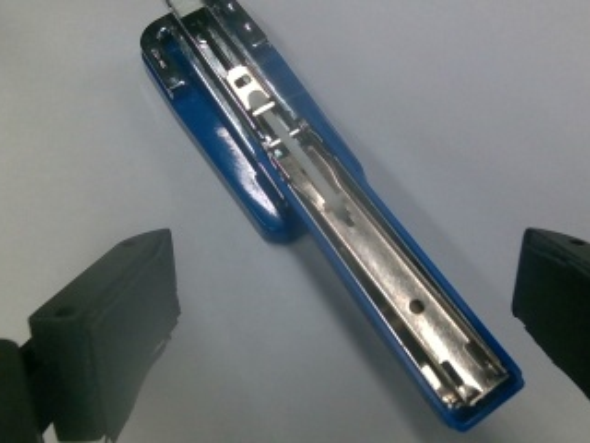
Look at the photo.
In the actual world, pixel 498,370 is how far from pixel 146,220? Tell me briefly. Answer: The segment joining pixel 498,370 and pixel 146,220 has a length of 14.1 cm.
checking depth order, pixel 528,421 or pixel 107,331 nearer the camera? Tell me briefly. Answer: Out of pixel 528,421 and pixel 107,331, closest to the camera is pixel 107,331.
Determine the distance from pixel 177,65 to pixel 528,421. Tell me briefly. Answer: distance from pixel 177,65 to pixel 528,421 is roughly 19.6 cm
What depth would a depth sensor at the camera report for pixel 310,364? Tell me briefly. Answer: Seen from the camera, pixel 310,364 lies at a depth of 14.2 cm.
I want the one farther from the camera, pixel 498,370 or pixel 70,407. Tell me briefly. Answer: Depth comparison of pixel 498,370 and pixel 70,407: the farther is pixel 498,370.
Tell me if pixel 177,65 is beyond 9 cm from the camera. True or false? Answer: True.
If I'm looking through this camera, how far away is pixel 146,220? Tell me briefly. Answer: The depth of pixel 146,220 is 17.2 cm.
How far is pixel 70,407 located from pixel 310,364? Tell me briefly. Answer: Measured point to point, pixel 70,407 and pixel 310,364 are 9.1 cm apart.
